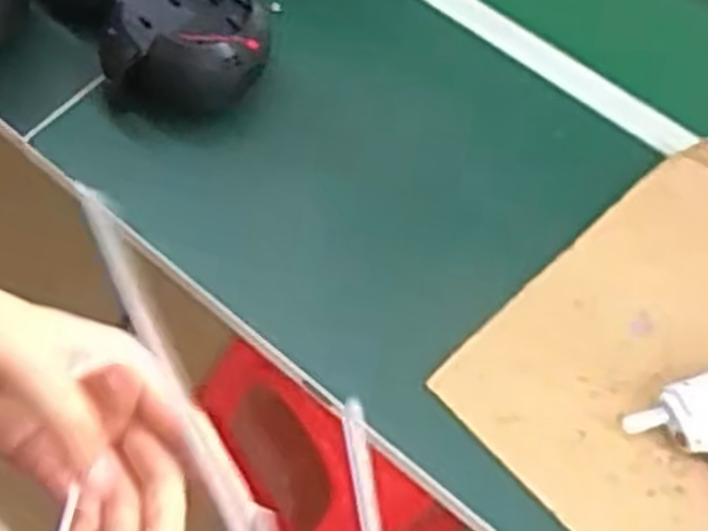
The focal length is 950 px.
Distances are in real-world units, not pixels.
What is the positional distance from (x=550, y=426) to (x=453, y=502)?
9.5 centimetres

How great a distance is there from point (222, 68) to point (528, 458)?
38.5 cm

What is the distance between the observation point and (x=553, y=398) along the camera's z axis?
78.2 centimetres

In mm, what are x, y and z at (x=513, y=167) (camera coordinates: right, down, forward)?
(143, -93, 912)

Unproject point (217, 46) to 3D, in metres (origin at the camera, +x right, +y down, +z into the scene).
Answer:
(-0.114, -0.184, 0.780)

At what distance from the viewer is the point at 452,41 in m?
0.950

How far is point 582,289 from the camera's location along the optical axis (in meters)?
0.827

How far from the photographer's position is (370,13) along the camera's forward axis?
944mm

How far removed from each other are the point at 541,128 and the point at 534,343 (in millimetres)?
221

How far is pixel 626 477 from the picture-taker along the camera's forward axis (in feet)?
2.517

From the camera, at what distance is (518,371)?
2.582 ft

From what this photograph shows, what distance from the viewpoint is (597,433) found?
77.7cm

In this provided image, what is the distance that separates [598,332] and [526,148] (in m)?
0.189

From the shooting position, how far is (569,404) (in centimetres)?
78.3

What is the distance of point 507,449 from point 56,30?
1.718ft

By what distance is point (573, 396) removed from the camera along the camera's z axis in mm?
786

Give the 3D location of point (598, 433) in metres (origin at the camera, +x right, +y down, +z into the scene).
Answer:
(0.175, 0.120, 0.777)
